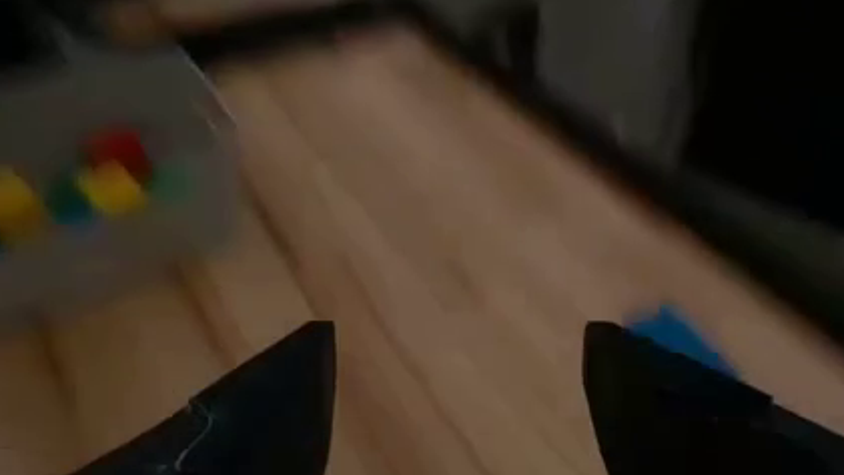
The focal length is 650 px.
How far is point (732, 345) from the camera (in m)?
0.376
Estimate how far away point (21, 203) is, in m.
0.401
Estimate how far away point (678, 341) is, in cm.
33.9
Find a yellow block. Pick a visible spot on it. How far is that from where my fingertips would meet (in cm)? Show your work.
Where the fingertips would meet: at (465, 346), depth ≈ 10.9 cm
Yellow block: at (109, 185), depth ≈ 41.4 cm
Forward = object depth - fingertip depth = 41.4 - 10.9 = 30.5 cm
Right of the fingertips ≈ -19.7 cm
Down from the fingertips ≈ -5.1 cm
Total distance = √(forward² + right² + down²) = √(30.5² + (-19.7)² + (-5.1)²) = 36.7 cm
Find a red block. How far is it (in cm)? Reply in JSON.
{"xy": [113, 145], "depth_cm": 44.6}
